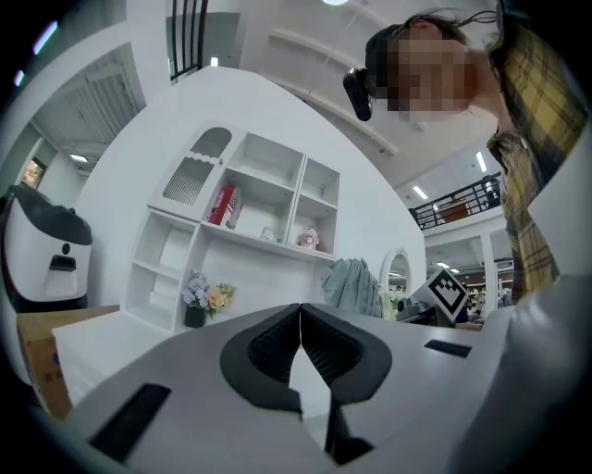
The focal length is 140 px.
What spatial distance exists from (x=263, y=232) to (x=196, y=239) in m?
0.317

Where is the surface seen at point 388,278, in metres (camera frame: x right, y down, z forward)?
(0.855, 0.398, 1.152)

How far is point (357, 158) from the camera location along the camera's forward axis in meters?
1.531

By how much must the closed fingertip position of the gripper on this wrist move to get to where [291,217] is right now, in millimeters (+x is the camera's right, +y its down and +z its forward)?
(-34, -151, 607)

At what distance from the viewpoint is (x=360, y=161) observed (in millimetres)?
1537

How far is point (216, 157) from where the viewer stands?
627mm

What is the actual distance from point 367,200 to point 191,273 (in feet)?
5.243

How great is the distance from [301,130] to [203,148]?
1066mm

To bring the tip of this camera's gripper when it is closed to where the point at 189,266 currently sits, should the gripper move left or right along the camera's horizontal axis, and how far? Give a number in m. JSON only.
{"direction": "left", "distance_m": 0.479}

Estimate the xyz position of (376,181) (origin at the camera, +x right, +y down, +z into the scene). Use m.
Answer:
(1.010, -0.684, 1.568)

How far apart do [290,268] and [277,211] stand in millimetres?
396

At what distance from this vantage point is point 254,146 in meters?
0.845

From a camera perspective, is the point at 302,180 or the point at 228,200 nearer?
the point at 228,200

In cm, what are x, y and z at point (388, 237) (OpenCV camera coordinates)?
(101.9, 1.7, 139.2)

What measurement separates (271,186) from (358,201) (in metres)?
0.946

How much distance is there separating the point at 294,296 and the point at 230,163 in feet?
2.914

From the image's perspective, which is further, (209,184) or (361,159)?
(361,159)

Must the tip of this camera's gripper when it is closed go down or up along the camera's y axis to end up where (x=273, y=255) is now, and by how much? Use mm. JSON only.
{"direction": "down", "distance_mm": 74}

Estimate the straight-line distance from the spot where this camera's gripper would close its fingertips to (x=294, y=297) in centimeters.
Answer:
82.3

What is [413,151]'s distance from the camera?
13.310 feet

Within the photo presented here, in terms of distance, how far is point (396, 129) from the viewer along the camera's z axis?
147.25 inches

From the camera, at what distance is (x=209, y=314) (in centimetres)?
54.3

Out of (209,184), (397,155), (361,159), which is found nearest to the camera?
(209,184)

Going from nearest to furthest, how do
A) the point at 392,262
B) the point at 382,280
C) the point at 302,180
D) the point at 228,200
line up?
the point at 228,200 → the point at 302,180 → the point at 382,280 → the point at 392,262

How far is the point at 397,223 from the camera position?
1531 mm

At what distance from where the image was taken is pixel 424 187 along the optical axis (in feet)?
15.389

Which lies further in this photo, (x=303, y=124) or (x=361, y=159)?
(x=361, y=159)
